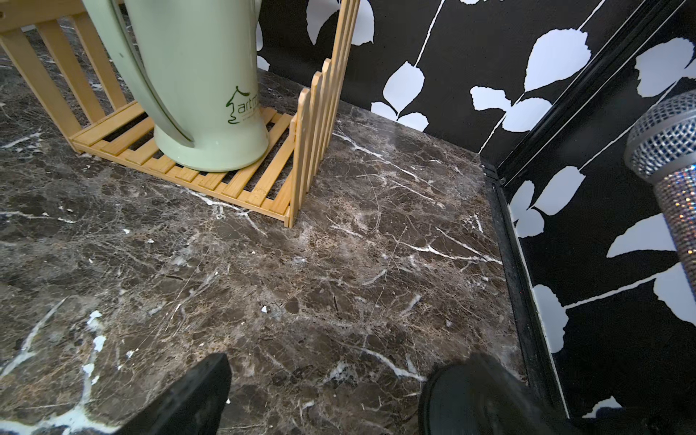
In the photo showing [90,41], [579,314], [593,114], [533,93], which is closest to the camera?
[90,41]

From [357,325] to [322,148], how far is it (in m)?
0.252

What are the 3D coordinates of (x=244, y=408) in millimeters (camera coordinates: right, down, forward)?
(-88, 151, 213)

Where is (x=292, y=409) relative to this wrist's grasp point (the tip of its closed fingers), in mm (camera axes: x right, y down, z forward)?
(-48, 106, 125)

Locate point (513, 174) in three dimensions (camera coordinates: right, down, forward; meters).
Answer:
(0.406, -0.111, 0.585)

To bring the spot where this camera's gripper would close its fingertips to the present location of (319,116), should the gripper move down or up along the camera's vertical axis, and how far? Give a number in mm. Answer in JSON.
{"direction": "up", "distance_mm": 169}

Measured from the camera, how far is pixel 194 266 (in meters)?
0.270

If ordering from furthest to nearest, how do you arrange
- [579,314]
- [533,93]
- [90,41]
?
[533,93] → [579,314] → [90,41]

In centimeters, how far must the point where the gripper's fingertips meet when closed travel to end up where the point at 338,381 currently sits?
17.5

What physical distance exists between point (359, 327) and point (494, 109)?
0.519 m

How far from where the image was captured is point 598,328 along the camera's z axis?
0.328m

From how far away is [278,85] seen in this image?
536 mm

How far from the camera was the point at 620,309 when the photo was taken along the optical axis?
31.1cm

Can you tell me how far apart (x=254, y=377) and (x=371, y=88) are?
0.549 metres

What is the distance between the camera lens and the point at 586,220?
38.8cm

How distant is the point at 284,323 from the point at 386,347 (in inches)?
4.58

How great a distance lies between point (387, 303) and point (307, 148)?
199 millimetres

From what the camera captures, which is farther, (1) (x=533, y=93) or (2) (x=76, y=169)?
(1) (x=533, y=93)

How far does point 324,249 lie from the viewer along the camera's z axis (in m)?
0.326

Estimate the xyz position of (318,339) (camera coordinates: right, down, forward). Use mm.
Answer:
(-28, 115, 259)

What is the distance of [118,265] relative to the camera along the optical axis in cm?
25.3

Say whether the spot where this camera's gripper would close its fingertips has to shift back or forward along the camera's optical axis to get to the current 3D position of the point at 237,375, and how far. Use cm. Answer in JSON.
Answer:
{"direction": "forward", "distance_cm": 12.9}

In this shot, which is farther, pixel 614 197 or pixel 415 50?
pixel 415 50

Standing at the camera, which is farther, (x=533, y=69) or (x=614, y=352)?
(x=533, y=69)

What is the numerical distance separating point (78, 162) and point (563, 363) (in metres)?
0.712

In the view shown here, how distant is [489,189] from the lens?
1.765 feet

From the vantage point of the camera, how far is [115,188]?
0.302 metres
